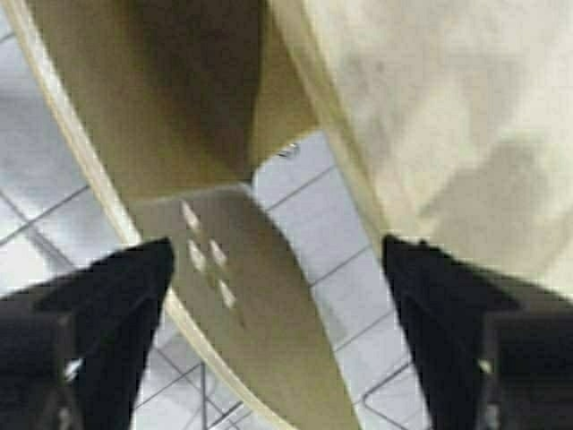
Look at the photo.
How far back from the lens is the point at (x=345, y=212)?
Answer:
The camera is 1251 mm from the point at (x=345, y=212).
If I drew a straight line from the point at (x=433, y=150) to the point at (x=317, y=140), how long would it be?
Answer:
My estimate is 762 mm.
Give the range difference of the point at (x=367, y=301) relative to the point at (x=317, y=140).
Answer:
Just about 331 mm.
